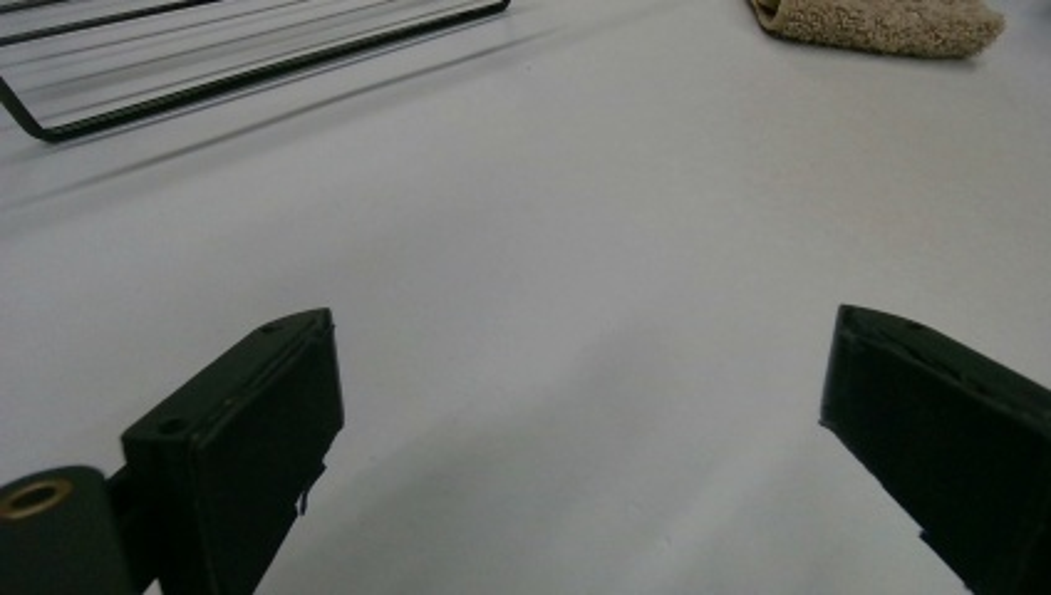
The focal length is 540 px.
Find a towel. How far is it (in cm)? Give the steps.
Pixel: (881, 23)
Opposite edges: (764, 29), (1002, 29)
Apparent size = 1002 - 764 = 238 px
Actual size ~ 12.8 cm
Depth = focal length * actual size / apparent size = 540 * 12.8 / 238 = 29.0 cm
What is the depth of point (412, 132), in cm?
20.2
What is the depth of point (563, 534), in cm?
12.4
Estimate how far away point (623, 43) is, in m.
0.261
